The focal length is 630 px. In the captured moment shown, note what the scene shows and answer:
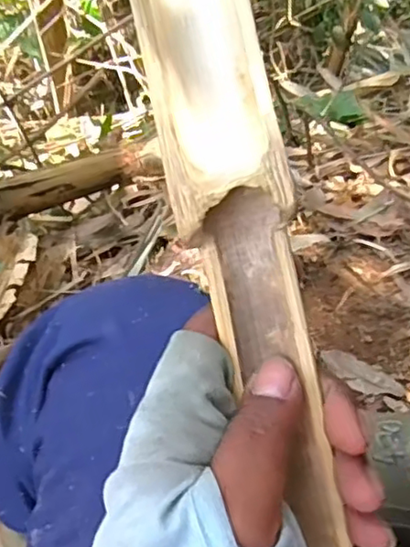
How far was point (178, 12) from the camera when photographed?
219 millimetres

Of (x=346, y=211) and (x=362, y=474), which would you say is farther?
(x=346, y=211)

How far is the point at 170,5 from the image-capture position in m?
0.22

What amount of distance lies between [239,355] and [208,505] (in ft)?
0.19

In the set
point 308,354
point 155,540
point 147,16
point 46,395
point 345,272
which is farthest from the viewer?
point 345,272

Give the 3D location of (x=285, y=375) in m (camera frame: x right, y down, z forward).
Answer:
(0.029, 0.036, 0.224)

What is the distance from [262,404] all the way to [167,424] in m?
0.03

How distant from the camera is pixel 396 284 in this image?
915mm

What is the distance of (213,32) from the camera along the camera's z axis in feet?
0.72

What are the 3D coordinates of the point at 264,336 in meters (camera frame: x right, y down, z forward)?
(0.022, 0.023, 0.232)

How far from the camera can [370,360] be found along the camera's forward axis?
2.734 feet

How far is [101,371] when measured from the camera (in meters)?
0.31

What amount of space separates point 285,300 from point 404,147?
38.98 inches

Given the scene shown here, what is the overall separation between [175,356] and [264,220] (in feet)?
0.19

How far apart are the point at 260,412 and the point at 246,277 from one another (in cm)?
4.8

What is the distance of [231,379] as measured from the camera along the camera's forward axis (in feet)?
0.75

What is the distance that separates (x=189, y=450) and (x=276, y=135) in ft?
0.35

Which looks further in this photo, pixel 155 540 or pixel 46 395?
pixel 46 395

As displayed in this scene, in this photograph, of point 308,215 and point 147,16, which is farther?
point 308,215

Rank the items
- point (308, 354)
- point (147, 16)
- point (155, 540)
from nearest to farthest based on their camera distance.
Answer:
point (155, 540) < point (147, 16) < point (308, 354)

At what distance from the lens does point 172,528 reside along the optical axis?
0.613 feet

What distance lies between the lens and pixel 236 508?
19.0 centimetres

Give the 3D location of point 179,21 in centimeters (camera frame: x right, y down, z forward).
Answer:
(-0.9, -8.9, 21.9)
